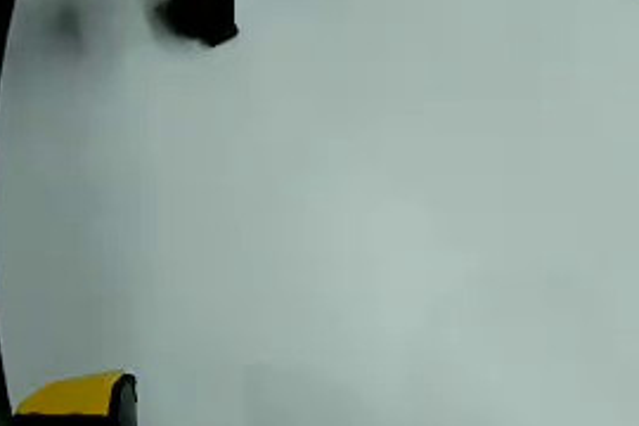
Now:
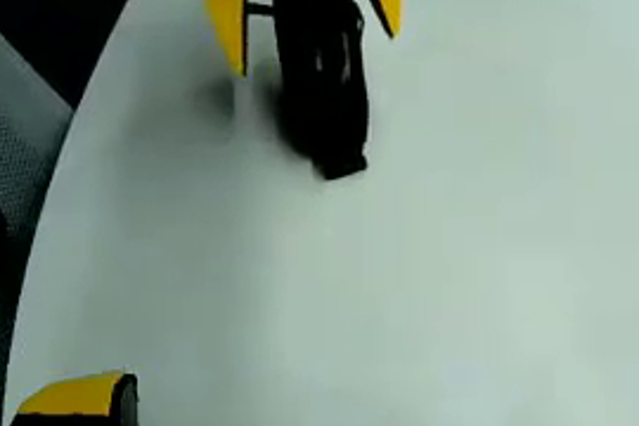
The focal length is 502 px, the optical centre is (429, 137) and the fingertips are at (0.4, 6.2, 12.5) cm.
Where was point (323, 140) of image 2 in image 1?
[204, 26]
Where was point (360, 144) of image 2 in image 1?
[232, 19]
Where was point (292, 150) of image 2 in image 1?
[180, 38]
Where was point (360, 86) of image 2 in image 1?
out of view
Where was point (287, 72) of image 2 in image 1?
out of view
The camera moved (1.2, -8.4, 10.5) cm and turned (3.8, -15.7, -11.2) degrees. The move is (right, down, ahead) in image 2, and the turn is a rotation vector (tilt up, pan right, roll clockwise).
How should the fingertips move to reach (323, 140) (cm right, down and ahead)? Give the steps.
Match in image 1: (204, 26)
Lens distortion: too large to triangulate
Estimated depth ~ 27.1 cm
Right of the camera = (x - centre x) * depth / focal length = (323 - 429) * 27.1 / 502 = -5.7 cm
Down from the camera = (y - centre y) * depth / focal length = (140 - 137) * 27.1 / 502 = 0.2 cm
From the fingertips = (right, down, depth) - fingertips = (-5.7, 0.2, 27.1) - (0.4, 6.2, 12.5) = (-6.1, -6.0, 14.6) cm
Between the fingers? no
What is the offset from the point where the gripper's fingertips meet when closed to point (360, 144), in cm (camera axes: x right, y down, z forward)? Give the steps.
Match in image 1: (232, 19)
Lens distortion: too large to triangulate
Estimated depth ~ 27.3 cm
Right of the camera = (x - centre x) * depth / focal length = (360 - 429) * 27.3 / 502 = -3.8 cm
Down from the camera = (y - centre y) * depth / focal length = (144 - 137) * 27.3 / 502 = 0.4 cm
From the fingertips = (right, down, depth) - fingertips = (-3.8, 0.4, 27.3) - (0.4, 6.2, 12.5) = (-4.2, -5.8, 14.8) cm
Between the fingers? no
